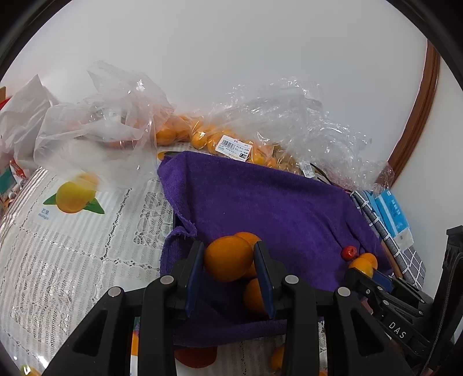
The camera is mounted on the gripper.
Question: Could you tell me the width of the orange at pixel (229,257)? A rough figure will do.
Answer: Approximately 32 mm

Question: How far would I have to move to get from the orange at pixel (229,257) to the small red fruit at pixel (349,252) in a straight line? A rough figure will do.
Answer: Approximately 205 mm

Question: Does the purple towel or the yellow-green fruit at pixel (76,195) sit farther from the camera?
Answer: The purple towel

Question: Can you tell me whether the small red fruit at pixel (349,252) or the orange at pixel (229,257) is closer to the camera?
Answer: The orange

